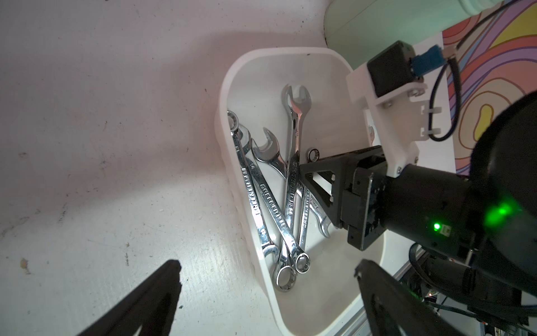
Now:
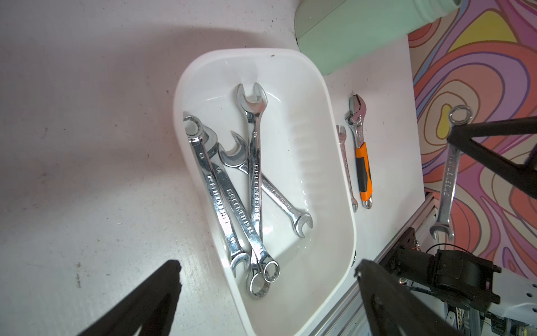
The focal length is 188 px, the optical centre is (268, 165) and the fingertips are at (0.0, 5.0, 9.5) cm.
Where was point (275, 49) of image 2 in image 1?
[311, 48]
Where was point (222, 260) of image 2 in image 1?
[256, 249]
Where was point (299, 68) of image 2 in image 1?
[334, 67]
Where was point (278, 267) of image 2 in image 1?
[309, 260]
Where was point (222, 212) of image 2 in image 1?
[254, 203]
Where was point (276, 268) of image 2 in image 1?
[306, 261]
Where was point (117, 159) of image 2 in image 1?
[161, 151]
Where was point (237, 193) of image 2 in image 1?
[269, 188]
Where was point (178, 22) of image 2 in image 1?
[216, 26]
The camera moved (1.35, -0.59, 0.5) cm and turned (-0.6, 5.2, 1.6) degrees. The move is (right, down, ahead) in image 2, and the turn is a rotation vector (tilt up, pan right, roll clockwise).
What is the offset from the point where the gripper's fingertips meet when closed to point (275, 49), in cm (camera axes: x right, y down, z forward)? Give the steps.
In image 1: (311, 48)
Lens distortion: small
Corrected for the turn = (311, 48) rotated by (0.6, -5.2, -1.6) degrees = (290, 46)
Shift in x = 290 - 275 = 15 px
Pixels from centre = 290 - 268 = 22 px
Depth = (focal length * move right - pixels from centre * move ahead) / shift = (188 * 1.35 - 22 * 0.5) / 15 = (253.8 - 11) / 15 = 242.8 / 15 = 16.2 cm
Right of the camera: about 0.6 cm
Down from the camera: about -9.4 cm
From the fingertips = (right, down, depth) - fingertips = (0.6, -9.4, 16.2) - (0.0, 5.0, 9.5) = (0.6, -14.4, 6.7) cm
Between the fingers? no
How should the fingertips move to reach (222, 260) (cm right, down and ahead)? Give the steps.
In image 1: (256, 249)
Lens distortion: small
Corrected for the turn = (256, 249) rotated by (0.6, -5.2, -1.6) degrees = (241, 248)
Shift in x = 241 - 222 = 19 px
Pixels from centre = 241 - 268 = -27 px
Depth = (focal length * move right - pixels from centre * move ahead) / shift = (188 * 1.35 - (-27) * 0.5) / 19 = (253.8 - (-13.5)) / 19 = 267.3 / 19 = 14.1 cm
Right of the camera: about -3.5 cm
Down from the camera: about 6.7 cm
From the fingertips = (right, down, depth) - fingertips = (-3.5, 6.7, 14.1) - (0.0, 5.0, 9.5) = (-3.5, 1.7, 4.6) cm
Between the fingers? no
